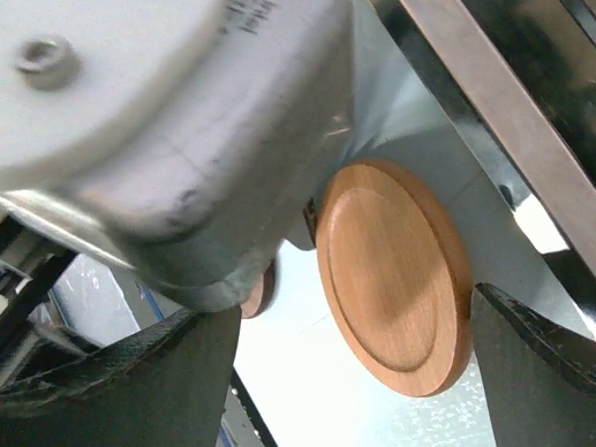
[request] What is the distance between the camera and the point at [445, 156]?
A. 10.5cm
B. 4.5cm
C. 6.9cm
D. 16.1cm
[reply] D. 16.1cm
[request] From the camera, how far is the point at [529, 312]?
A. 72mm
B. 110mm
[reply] B. 110mm
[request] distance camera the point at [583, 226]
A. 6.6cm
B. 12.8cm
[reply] B. 12.8cm
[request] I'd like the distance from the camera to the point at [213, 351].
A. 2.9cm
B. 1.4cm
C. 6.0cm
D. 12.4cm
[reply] D. 12.4cm
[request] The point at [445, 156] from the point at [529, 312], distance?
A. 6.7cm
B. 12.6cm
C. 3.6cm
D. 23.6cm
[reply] A. 6.7cm
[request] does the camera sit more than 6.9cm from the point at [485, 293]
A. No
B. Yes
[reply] B. Yes
